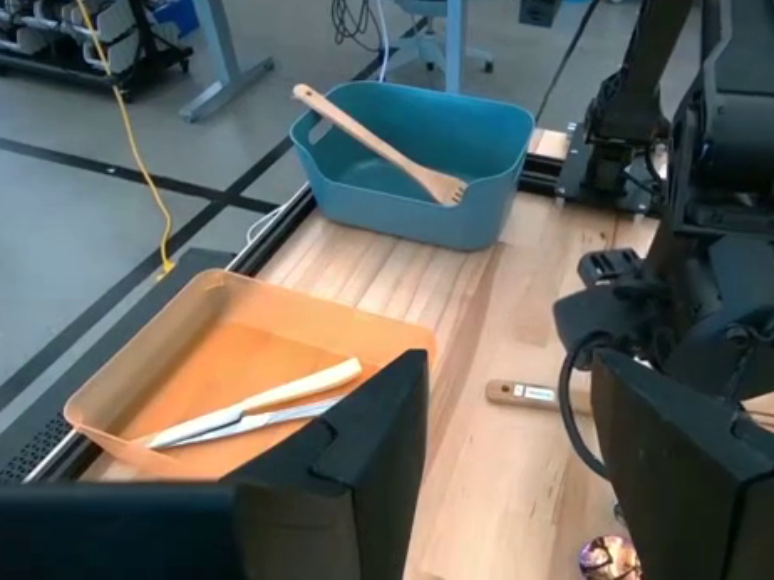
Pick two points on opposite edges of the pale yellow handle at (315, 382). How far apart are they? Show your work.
Real size ≈ 11.1 cm
Edge pixels: (243, 410), (361, 366)
Size in the image = √((361 − 243)² + (410 − 366)²) = 126 px
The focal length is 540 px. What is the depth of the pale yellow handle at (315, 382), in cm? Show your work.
Depth = focal length × real size / size in the image = 540 × 11.1 / 126 = 47.6 cm
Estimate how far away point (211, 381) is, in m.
0.52
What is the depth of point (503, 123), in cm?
70.3
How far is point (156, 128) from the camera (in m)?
2.52
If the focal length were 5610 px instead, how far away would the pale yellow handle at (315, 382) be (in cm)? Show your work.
Depth = focal length × real size / size in the image = 5610 × 11.1 / 126 = 494.2 cm
